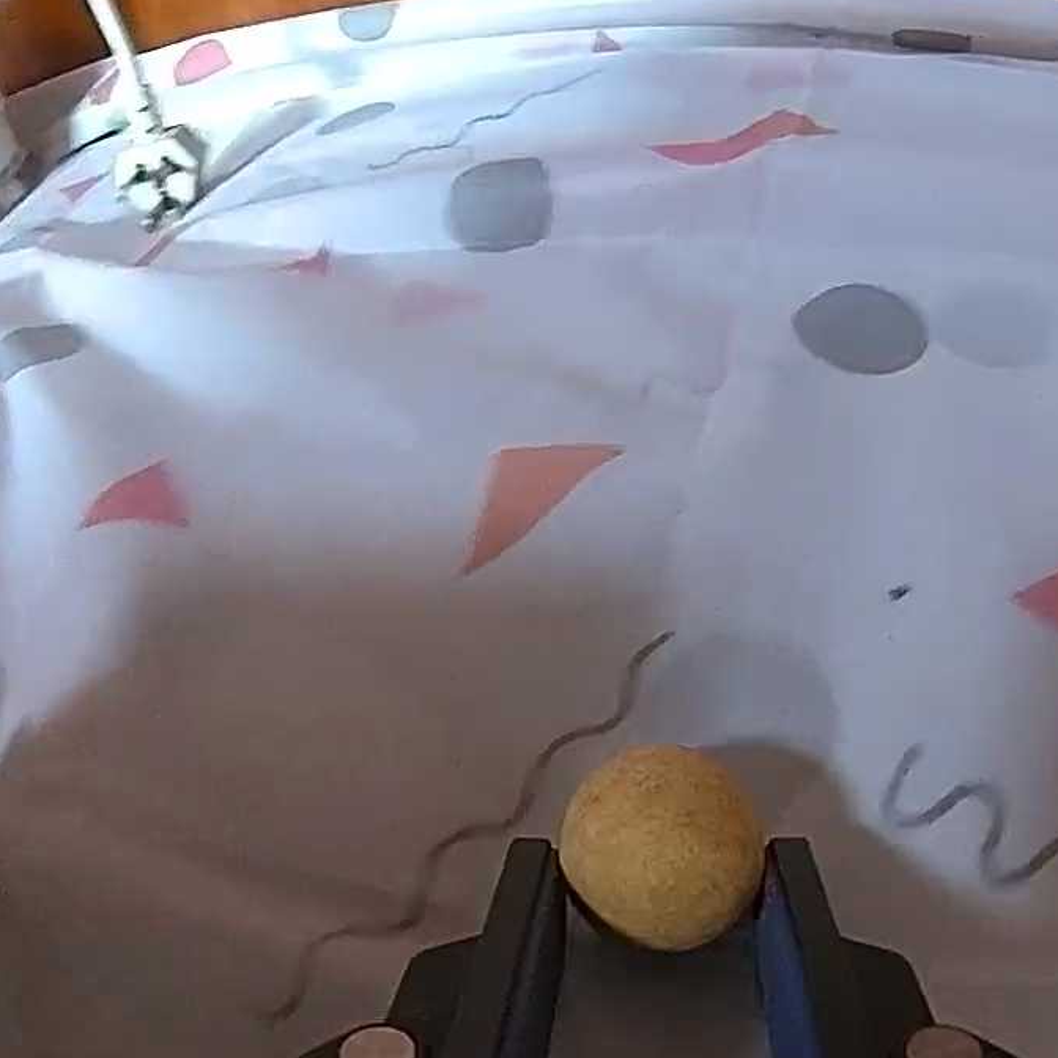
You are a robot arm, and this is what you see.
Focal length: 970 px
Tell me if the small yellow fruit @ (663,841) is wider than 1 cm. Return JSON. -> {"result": true}
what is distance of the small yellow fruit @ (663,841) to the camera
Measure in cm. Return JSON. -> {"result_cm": 11.0}
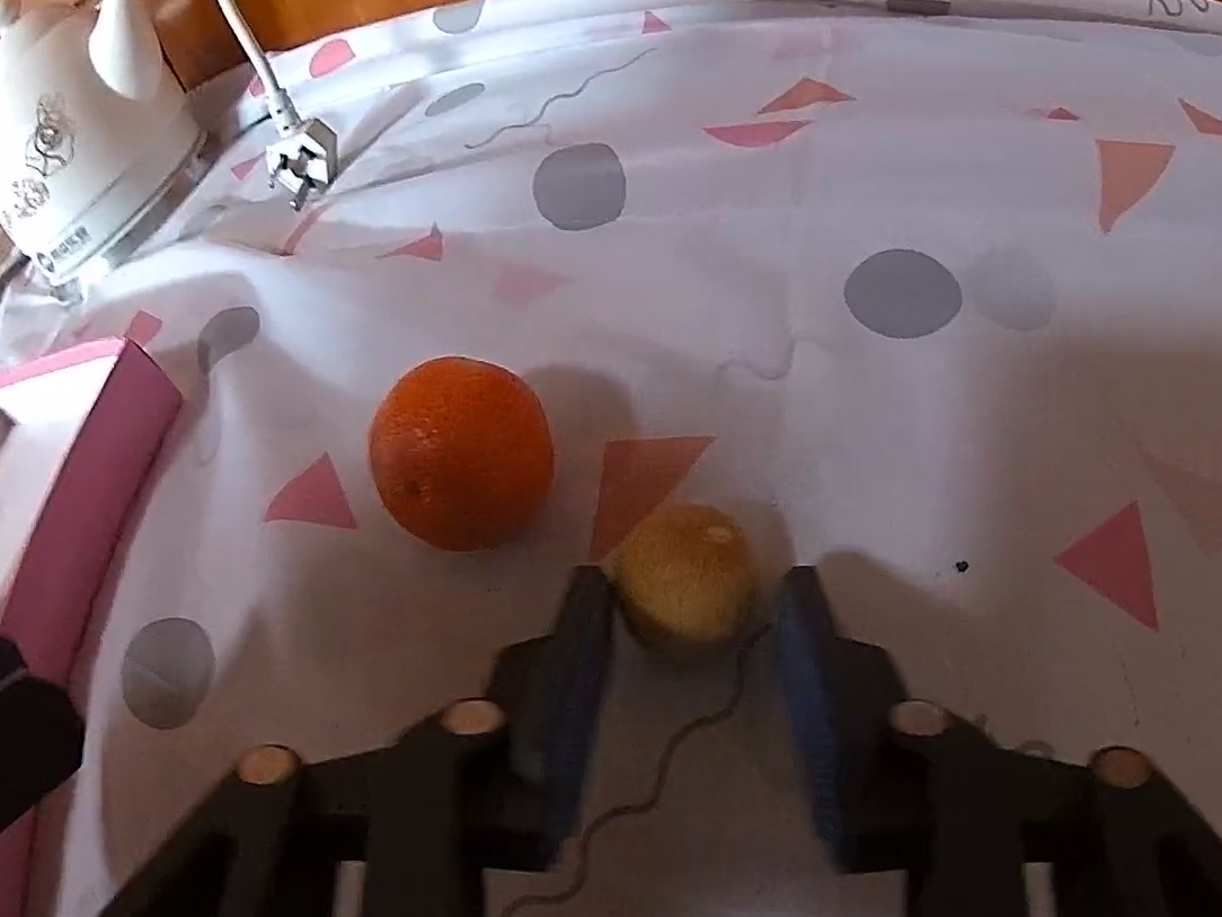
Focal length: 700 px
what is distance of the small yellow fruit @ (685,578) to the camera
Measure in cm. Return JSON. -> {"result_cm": 11.0}
